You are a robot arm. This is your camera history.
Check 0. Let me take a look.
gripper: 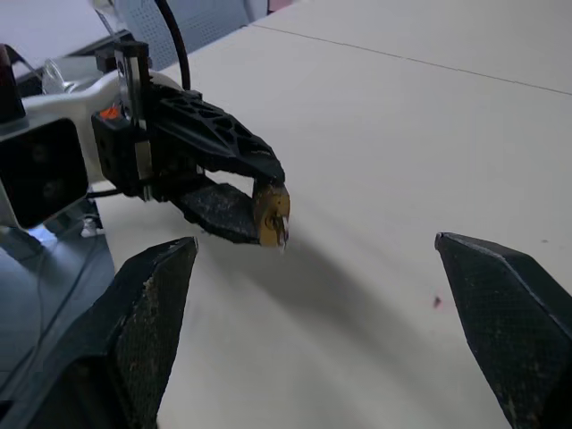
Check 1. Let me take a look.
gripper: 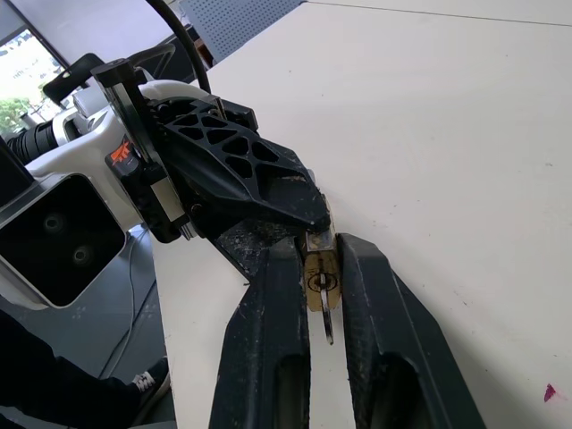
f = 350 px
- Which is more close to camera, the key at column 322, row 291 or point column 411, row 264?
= key at column 322, row 291
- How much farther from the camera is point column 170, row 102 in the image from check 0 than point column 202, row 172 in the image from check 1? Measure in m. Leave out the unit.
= 0.049
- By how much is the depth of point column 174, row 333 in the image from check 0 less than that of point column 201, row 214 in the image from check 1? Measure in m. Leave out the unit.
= 0.061
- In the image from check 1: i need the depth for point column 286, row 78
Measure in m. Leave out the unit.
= 0.455
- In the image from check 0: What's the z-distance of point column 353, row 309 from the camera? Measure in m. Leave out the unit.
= 0.205
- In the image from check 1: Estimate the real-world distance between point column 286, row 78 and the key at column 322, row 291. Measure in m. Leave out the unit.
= 0.412
